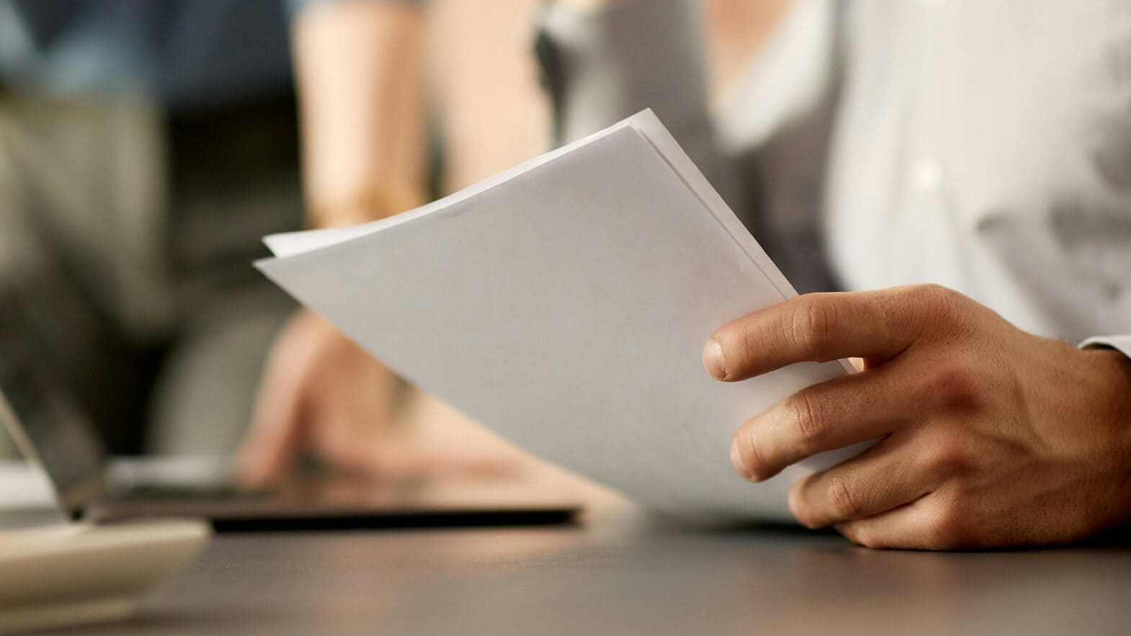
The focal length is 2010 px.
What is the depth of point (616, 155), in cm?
55.7
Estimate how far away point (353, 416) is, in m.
1.222
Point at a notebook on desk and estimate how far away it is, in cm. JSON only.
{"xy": [76, 432], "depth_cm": 88.0}
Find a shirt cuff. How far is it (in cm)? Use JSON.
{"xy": [627, 57], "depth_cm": 106.7}
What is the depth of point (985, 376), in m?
0.639
